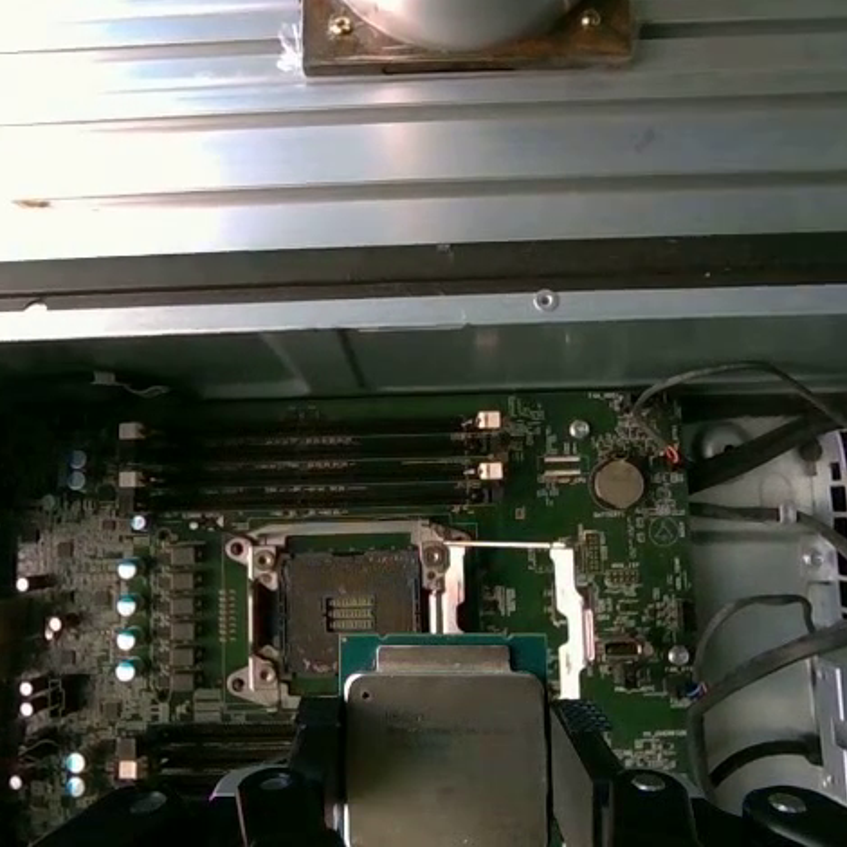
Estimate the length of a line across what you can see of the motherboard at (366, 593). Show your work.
True size ≈ 27.3 cm
Opposite edges: (40, 627), (689, 560)
Apparent size = √((689 − 40)² + (627 − 560)²) = 652 px
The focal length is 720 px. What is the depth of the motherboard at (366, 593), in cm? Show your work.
Distance from the camera = focal length × true size ÷ apparent size = 720 × 27.3 ÷ 652 = 30.1 cm
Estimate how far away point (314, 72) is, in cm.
34.3
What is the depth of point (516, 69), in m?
0.34
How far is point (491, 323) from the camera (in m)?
0.16
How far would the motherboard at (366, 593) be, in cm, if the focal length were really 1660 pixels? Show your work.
Distance from the camera = focal length × true size ÷ apparent size = 1660 × 27.3 ÷ 652 = 69.5 cm
